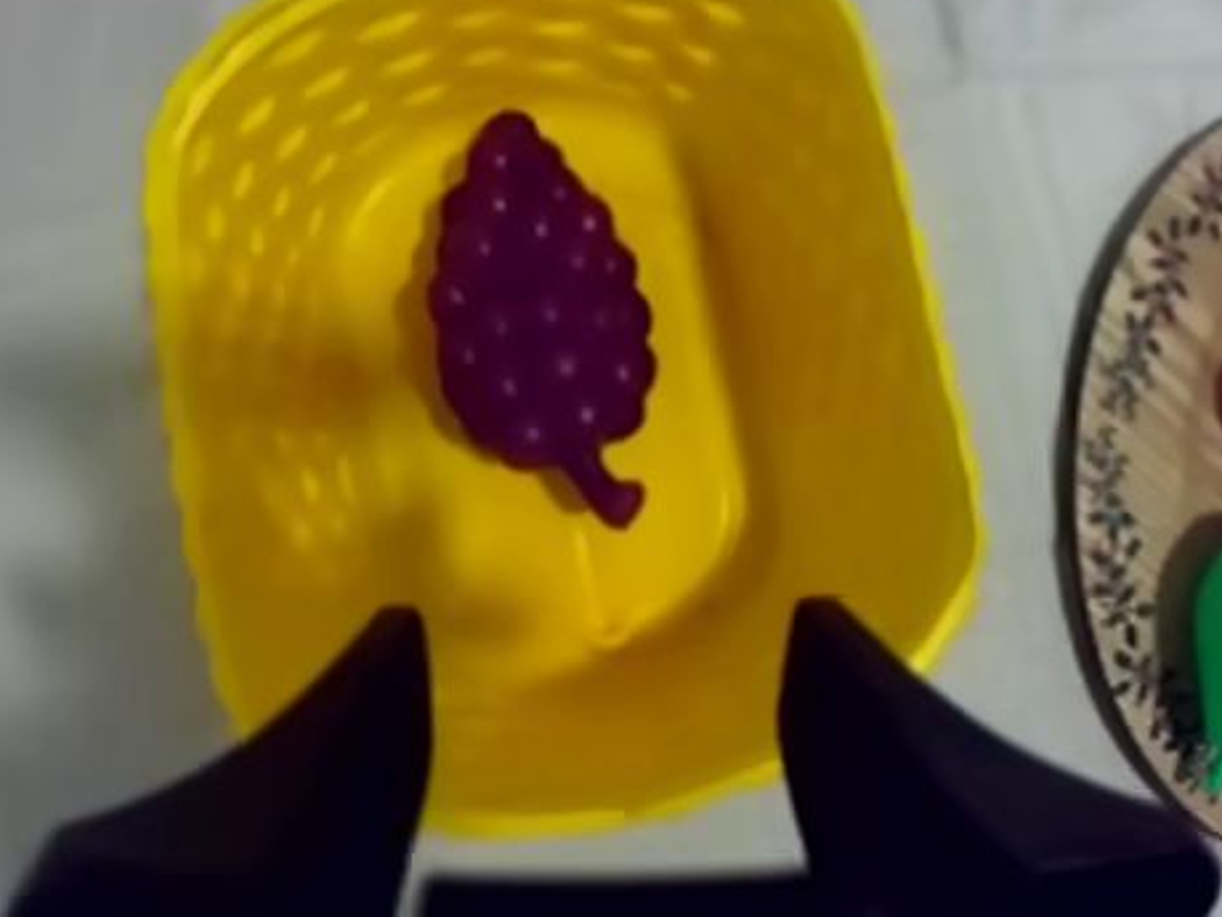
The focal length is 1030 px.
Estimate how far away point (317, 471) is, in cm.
32.0
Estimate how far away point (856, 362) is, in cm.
28.0
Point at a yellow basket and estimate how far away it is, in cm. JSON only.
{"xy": [891, 450], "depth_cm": 26.8}
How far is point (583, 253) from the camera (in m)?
0.307
